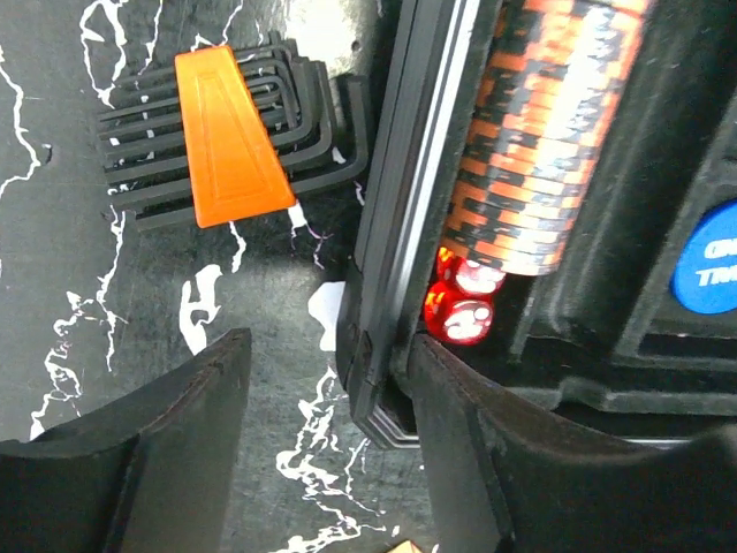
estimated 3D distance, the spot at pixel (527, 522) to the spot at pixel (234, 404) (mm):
84
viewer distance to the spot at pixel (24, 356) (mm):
168
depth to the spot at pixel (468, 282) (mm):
163
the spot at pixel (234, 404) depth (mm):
126
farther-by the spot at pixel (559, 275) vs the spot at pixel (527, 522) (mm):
127
